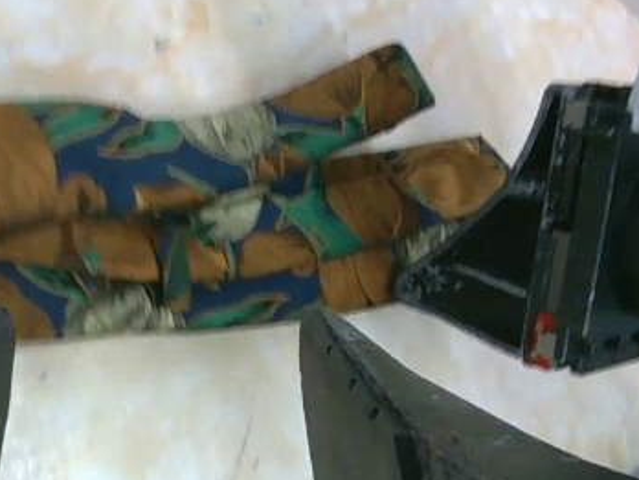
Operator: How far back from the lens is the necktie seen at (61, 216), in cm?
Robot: Close to 26.6 centimetres.
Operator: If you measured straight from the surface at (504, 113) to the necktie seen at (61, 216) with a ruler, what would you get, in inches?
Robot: Around 11.4 inches, point to point.
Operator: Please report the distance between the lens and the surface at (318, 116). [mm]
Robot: Close to 351 millimetres.
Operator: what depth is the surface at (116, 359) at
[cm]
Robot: The surface at (116, 359) sits about 27.5 centimetres away.
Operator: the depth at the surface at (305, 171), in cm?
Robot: That's 34.9 centimetres.
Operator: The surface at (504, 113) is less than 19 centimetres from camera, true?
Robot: no
